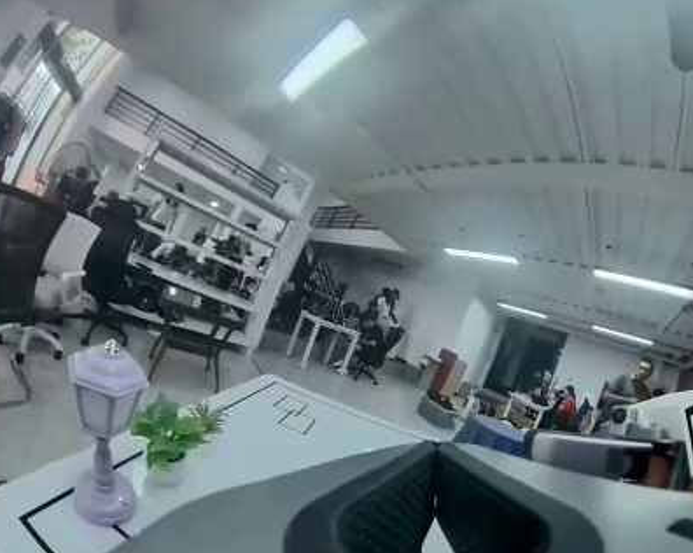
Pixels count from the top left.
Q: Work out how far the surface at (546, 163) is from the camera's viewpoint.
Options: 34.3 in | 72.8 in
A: 72.8 in
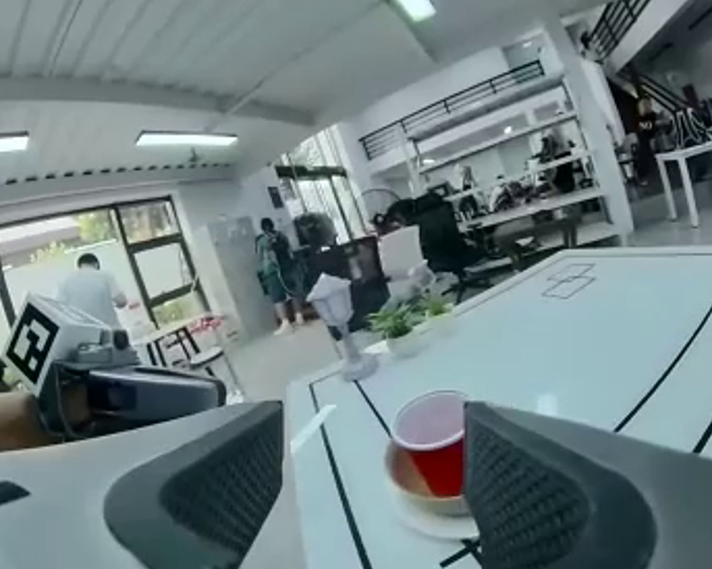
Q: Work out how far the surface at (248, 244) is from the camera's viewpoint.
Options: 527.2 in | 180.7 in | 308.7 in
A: 180.7 in
